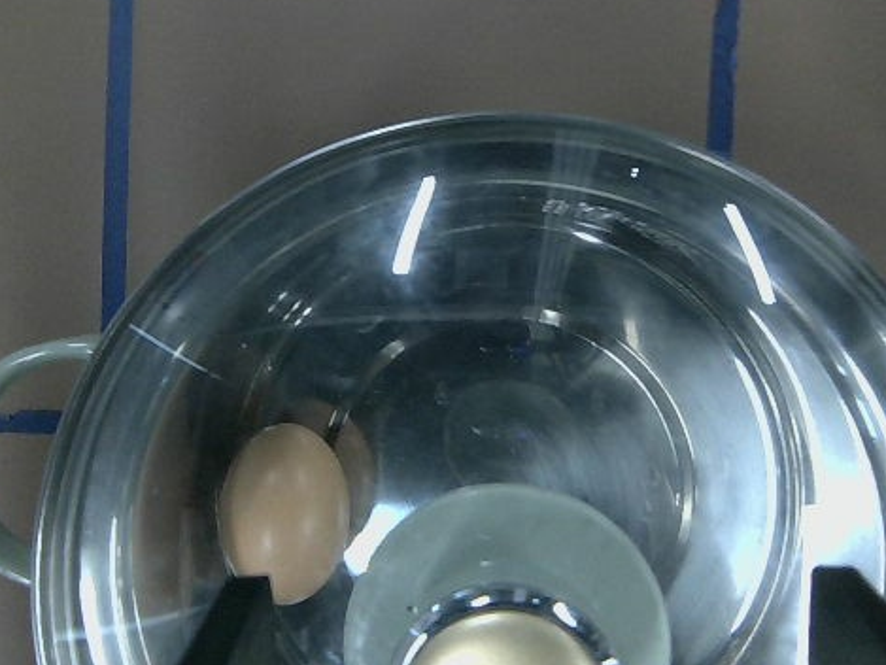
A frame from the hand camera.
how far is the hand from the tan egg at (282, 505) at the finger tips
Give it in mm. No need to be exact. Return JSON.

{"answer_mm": 138}

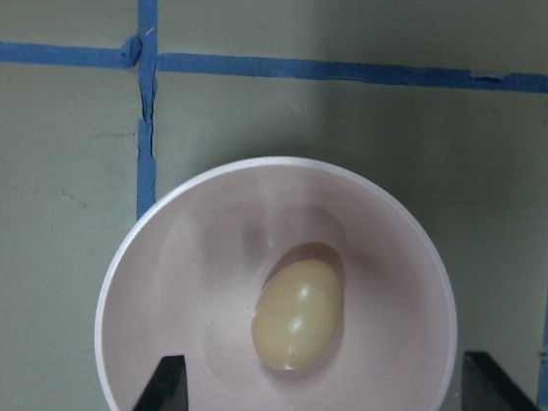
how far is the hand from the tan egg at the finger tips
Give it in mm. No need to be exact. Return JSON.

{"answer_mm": 61}

